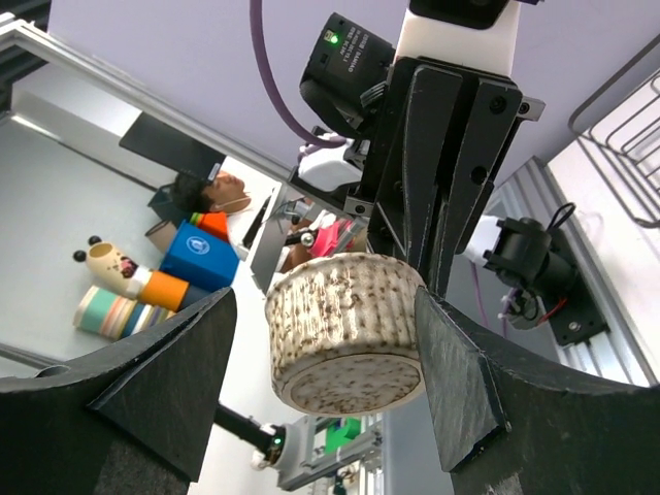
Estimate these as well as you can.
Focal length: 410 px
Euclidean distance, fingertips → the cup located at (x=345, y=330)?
0.017 m

